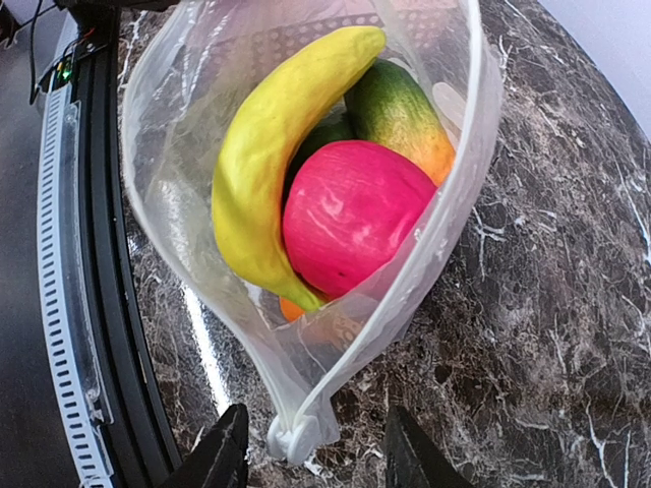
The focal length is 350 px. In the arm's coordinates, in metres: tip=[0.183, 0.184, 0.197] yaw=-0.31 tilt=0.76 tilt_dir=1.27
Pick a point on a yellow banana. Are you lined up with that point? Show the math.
Yellow banana: pixel (295, 97)
Going straight down, the gripper lands at: (320, 377)
Gap right in the picture ≈ -0.009 m
Gap up in the picture ≈ 0.127 m
Picture right, in the arm's axes = (cos(yaw), sin(yaw)) = (cos(-0.31), sin(-0.31)) = (0.952, -0.305)
Picture up, in the arm's axes = (-sin(yaw), cos(yaw)) = (0.305, 0.952)
Move = gap right · picture right + gap up · picture up = -0.009 · (0.952, -0.305) + 0.127 · (0.305, 0.952) = (0.030, 0.124) m
Goal = tip + move = (0.183, 0.184) + (0.030, 0.124) = (0.213, 0.308) m
Length of the move = √(0.030² + 0.124²) = 0.128 m
Lined up (within 0.02 m)? 0.128 ≥ 0.02, so no
